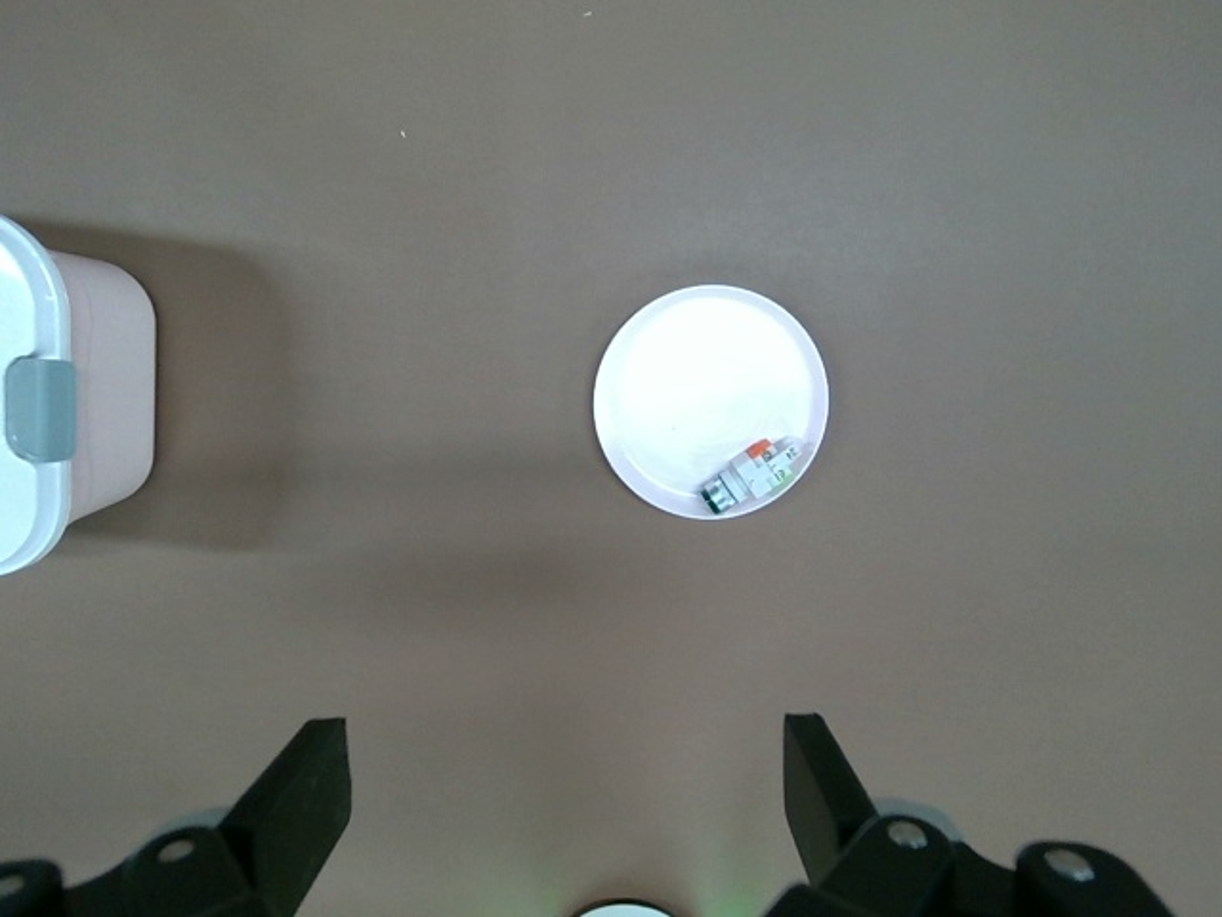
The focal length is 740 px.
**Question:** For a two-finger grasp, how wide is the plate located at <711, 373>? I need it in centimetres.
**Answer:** approx. 18.4 cm

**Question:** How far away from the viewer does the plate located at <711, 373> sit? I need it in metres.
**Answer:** approx. 0.593 m

